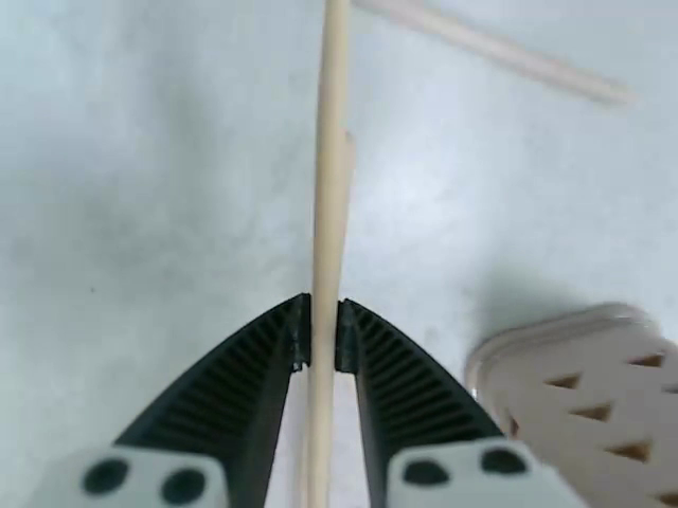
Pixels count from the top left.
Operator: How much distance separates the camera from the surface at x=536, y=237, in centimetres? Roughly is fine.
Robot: 17
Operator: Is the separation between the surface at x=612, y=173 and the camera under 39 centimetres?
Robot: Yes.
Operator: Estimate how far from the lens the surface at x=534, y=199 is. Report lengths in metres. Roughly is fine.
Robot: 0.16
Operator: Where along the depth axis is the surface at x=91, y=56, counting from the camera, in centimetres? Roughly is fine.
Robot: 14
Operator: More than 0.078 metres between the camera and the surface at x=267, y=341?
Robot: Yes.
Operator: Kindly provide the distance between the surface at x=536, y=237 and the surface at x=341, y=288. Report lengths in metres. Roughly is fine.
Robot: 0.07
